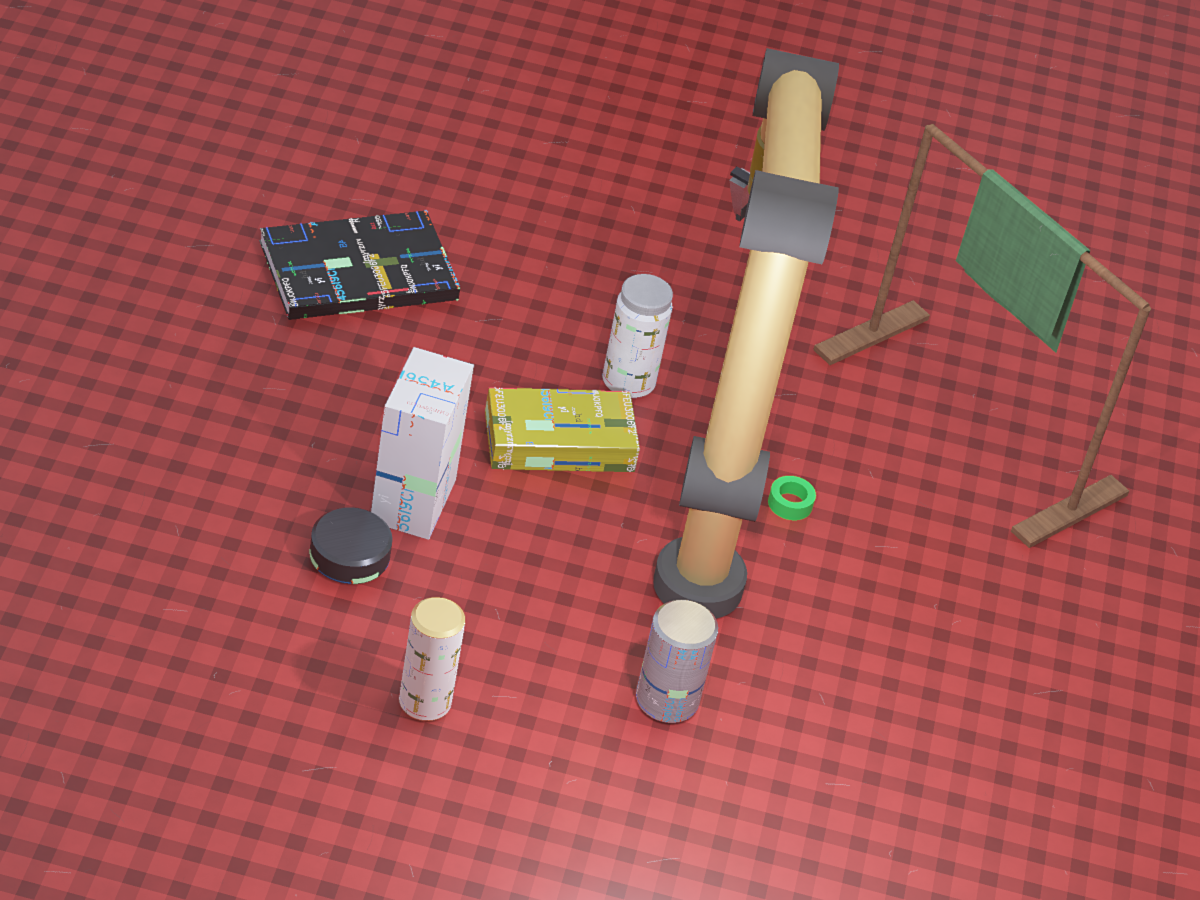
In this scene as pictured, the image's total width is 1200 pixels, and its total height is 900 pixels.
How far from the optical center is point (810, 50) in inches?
150.45

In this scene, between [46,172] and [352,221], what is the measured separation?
1.206 feet

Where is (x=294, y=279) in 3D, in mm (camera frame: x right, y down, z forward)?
(-350, -196, 3329)

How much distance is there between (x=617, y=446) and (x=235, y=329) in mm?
463

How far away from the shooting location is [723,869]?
9.313 ft

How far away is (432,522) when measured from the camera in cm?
308.4

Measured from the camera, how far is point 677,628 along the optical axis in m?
2.890

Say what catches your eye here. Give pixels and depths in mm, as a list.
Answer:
- jar [638, 335]: 3224 mm

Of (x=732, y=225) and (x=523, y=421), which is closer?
(x=523, y=421)

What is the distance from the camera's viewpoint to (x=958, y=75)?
3.829 metres

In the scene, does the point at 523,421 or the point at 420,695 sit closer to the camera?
the point at 420,695

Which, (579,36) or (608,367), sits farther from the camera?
(579,36)

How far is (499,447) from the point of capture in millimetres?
3161

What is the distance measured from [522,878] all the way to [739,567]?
1.523 ft

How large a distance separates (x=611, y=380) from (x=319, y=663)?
1.760 ft

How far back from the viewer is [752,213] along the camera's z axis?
271.4 centimetres

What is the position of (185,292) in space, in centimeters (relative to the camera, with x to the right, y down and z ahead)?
(-47.4, -18.0, 331.6)

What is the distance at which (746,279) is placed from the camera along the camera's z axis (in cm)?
279.3
